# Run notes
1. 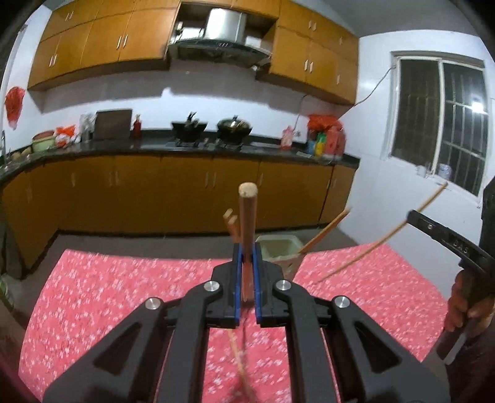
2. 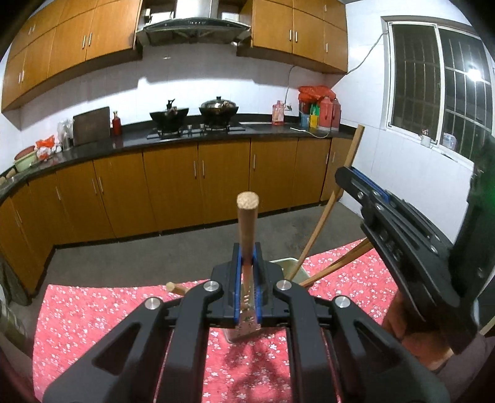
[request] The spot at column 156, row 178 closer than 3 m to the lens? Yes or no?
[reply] yes
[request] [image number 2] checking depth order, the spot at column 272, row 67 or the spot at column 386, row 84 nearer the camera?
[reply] the spot at column 386, row 84
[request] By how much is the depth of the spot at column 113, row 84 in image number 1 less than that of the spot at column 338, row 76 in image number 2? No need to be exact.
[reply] 0.4 m
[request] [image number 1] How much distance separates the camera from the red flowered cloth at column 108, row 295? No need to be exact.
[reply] roughly 0.3 m
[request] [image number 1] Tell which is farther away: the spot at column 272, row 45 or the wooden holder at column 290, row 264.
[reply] the spot at column 272, row 45
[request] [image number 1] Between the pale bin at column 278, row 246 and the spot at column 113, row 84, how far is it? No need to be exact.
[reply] roughly 2.0 m
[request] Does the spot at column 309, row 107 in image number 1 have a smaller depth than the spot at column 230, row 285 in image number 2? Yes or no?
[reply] no
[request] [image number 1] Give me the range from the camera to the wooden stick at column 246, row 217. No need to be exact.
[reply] roughly 0.1 m
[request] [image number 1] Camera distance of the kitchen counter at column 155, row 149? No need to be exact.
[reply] roughly 1.2 m
